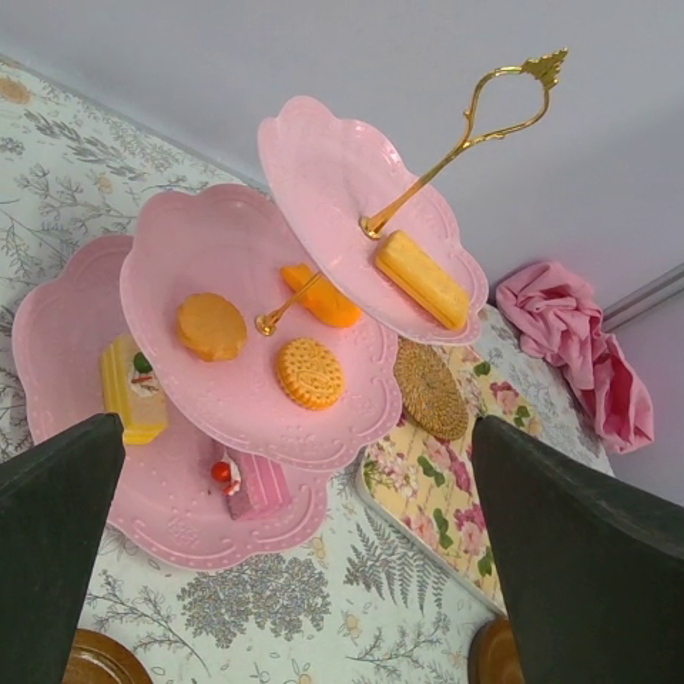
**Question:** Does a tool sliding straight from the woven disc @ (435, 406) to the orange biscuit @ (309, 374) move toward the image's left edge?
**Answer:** yes

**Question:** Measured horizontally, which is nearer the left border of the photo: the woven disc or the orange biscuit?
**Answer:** the orange biscuit

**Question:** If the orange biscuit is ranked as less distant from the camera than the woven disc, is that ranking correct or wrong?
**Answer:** correct

